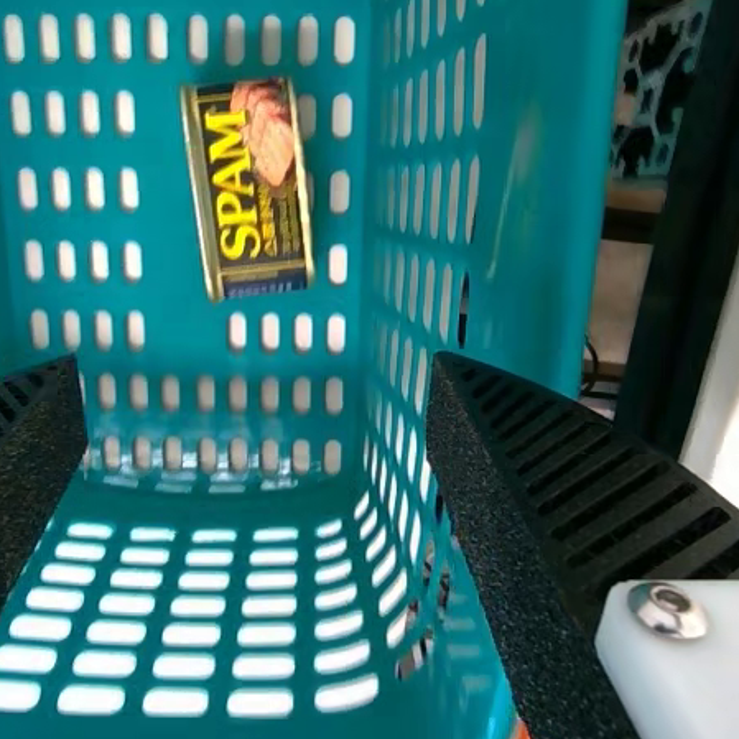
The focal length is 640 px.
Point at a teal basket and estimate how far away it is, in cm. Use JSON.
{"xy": [223, 552], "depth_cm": 28.9}
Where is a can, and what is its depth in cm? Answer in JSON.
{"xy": [241, 124], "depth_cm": 23.7}
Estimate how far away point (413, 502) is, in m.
0.237
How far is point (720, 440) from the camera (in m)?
0.218
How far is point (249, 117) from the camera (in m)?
0.237
